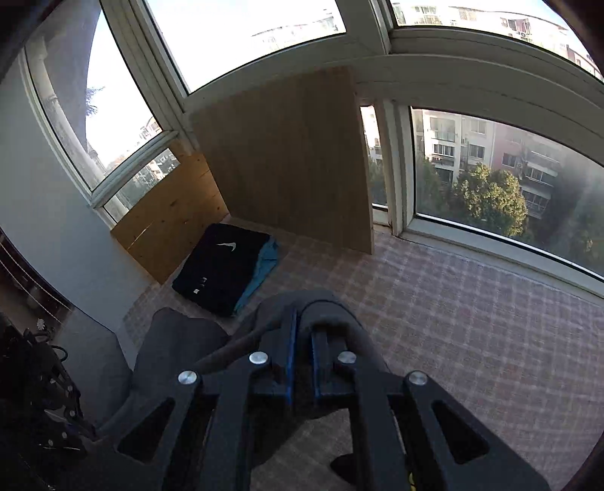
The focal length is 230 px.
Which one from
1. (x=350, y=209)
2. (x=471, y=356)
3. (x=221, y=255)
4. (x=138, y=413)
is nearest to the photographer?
(x=138, y=413)

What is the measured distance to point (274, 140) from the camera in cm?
48.6

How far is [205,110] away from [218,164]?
0.190 metres

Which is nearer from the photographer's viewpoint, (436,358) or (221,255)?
(436,358)

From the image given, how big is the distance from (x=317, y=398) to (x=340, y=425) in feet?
1.195

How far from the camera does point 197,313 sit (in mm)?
595

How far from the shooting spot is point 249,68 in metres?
0.389

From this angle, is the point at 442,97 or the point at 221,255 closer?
the point at 442,97

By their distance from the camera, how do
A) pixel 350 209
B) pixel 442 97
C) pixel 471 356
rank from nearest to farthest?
pixel 442 97 → pixel 471 356 → pixel 350 209

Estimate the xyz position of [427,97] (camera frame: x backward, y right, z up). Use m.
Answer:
(-0.249, 0.185, 0.229)

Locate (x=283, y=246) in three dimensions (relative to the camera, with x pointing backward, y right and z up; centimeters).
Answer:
(-66.5, -5.4, 1.6)

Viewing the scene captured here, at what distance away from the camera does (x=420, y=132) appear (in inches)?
13.89

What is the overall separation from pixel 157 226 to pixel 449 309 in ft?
2.834

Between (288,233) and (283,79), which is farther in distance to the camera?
(288,233)

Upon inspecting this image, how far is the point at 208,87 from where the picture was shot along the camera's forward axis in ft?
1.566

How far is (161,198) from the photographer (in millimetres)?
664

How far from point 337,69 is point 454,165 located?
0.908ft

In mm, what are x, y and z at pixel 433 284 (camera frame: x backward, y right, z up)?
(-441, 282, -68)

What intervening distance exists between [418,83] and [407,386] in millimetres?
364

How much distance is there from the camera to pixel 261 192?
0.641 metres

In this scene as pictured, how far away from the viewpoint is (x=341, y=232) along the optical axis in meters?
0.557

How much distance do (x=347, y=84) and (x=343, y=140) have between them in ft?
0.356

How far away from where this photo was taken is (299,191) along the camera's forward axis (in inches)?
21.97
